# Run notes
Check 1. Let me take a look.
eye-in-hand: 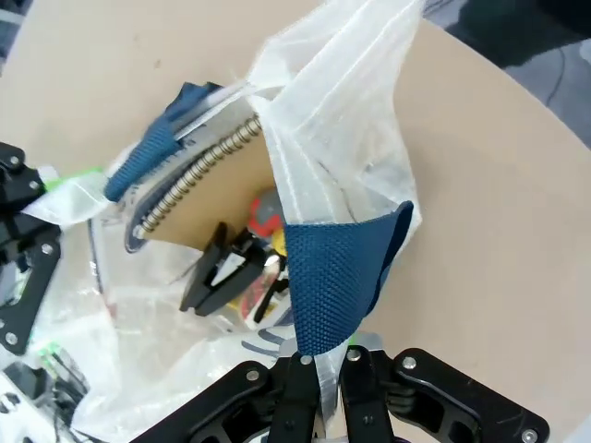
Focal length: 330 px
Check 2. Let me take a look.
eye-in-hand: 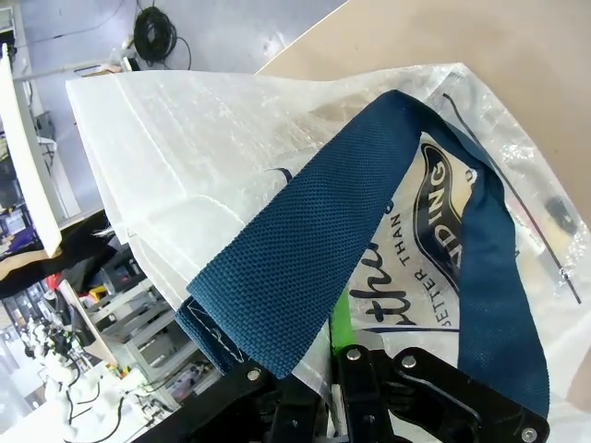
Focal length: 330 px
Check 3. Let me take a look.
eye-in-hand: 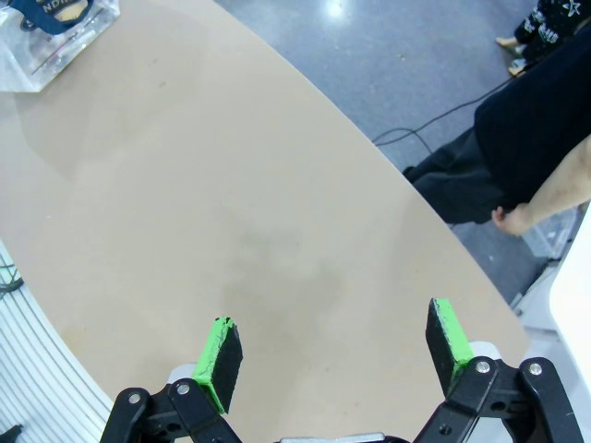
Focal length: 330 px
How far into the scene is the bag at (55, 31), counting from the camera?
Roughly 40.0 centimetres.
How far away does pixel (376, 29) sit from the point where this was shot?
Somewhere near 164.5 centimetres.
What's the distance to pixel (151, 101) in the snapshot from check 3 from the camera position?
It's 49.4 centimetres away.
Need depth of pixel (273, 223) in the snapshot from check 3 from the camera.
It's about 49.5 centimetres away.
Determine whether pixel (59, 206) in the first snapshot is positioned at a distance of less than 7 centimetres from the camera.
No
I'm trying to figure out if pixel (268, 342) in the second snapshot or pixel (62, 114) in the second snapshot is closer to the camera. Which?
The closer one is pixel (268, 342) in the second snapshot.
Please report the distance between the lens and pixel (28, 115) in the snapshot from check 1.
Close to 39.1 centimetres.
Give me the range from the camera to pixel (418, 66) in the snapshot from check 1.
I'd estimate 30.8 centimetres.
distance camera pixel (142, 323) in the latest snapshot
44.7 centimetres, roughly.
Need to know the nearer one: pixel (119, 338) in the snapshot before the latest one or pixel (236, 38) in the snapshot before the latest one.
The nearer one is pixel (236, 38) in the snapshot before the latest one.
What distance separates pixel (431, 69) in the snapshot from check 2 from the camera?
About 23.6 centimetres.
